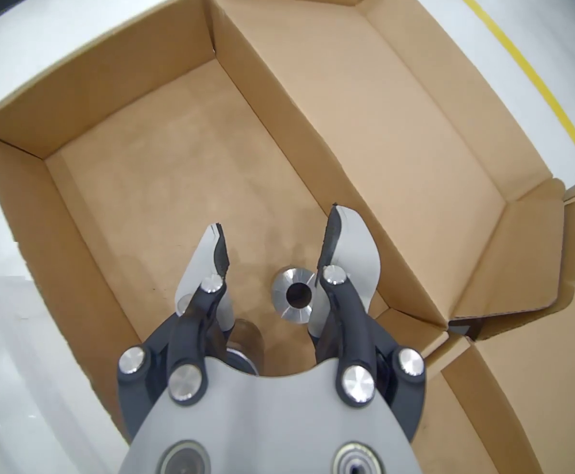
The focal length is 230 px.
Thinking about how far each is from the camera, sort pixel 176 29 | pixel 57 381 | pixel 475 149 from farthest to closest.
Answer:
1. pixel 475 149
2. pixel 57 381
3. pixel 176 29

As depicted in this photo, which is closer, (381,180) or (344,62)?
(381,180)

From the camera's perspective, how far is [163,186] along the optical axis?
0.680ft

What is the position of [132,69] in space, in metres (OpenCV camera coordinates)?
(-0.136, -0.146, 0.180)

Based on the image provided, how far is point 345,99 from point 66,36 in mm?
318

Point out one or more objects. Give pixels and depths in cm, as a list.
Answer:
- dark bore (293, 294): 20.3 cm

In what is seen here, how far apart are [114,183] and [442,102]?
0.357 metres

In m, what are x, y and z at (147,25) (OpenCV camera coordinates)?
(-0.110, -0.165, 0.157)

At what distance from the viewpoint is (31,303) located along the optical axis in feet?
0.562

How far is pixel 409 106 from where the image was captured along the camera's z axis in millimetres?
224

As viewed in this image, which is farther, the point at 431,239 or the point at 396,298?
the point at 396,298

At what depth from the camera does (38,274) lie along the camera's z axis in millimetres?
137

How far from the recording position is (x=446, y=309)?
0.152 metres

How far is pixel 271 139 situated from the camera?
8.57 inches

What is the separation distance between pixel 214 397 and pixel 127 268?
191mm

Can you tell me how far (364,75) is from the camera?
0.205 metres

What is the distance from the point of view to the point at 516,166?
0.239 metres

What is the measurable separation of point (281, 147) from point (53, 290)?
0.205 metres
